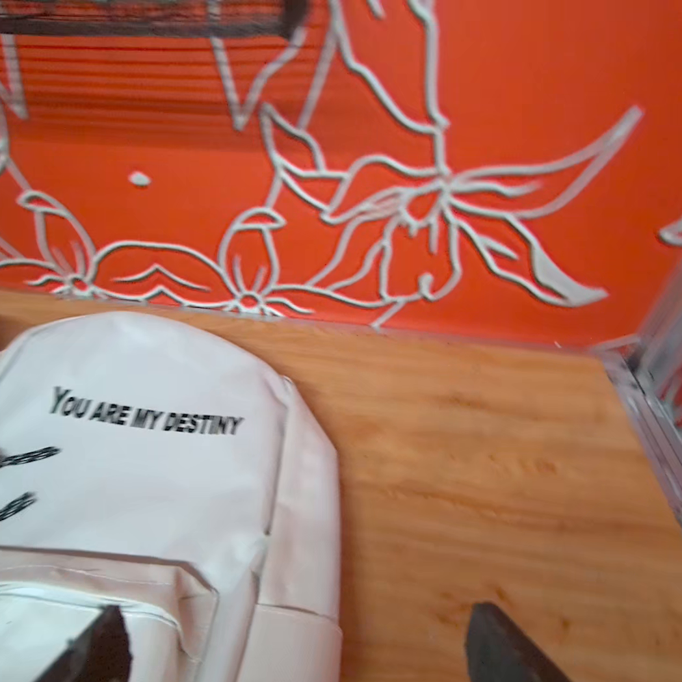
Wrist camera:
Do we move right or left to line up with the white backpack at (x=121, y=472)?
left
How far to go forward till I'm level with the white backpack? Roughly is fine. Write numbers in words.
eight inches
